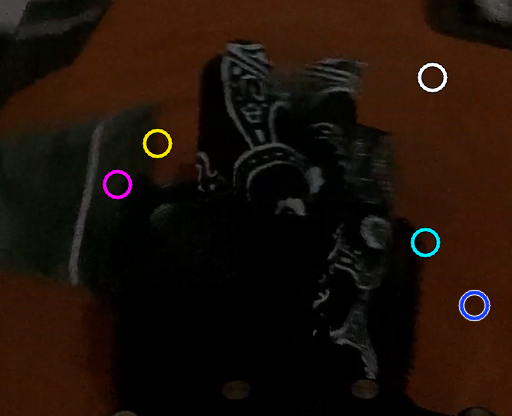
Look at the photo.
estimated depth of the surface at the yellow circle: 35 centimetres.
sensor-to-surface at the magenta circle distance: 33 centimetres.
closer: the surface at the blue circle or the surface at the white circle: The surface at the blue circle.
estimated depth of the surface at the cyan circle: 24 centimetres.
